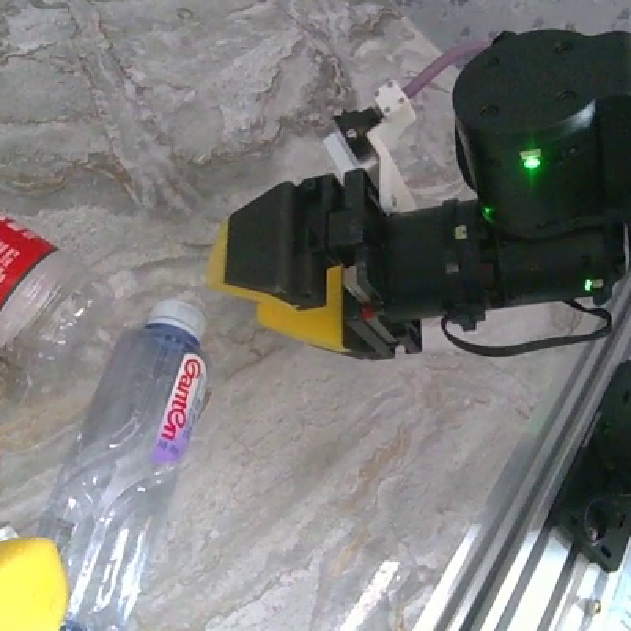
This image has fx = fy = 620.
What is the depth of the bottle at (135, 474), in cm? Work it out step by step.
Actual size ≈ 5.6 cm
Edge pixels: (72, 452), (171, 487)
Apparent size = √((171 - 72)² + (487 - 452)²) = 105 px
Distance from the camera = focal length · actual size / apparent size = 620 · 5.6 / 105 = 33.1 cm
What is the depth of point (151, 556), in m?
0.326
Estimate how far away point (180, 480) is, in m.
0.359
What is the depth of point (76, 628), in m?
0.276
